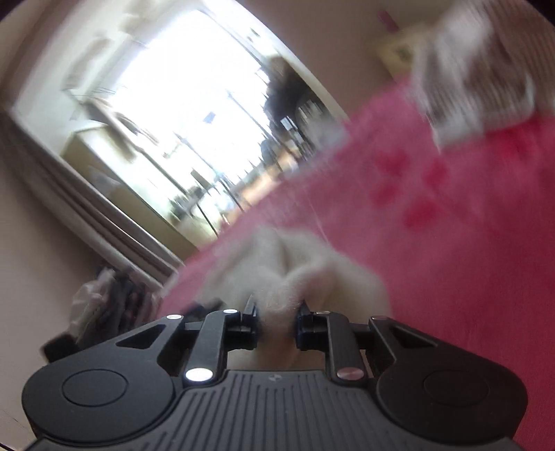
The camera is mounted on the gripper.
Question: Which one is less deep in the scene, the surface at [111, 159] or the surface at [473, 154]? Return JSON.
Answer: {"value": "surface at [473, 154]"}

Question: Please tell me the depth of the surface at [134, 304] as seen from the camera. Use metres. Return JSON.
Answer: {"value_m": 0.57}

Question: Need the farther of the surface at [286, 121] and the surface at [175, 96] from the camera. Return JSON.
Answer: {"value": "surface at [175, 96]"}

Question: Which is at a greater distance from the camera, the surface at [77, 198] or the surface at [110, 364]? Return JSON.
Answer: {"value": "surface at [77, 198]"}

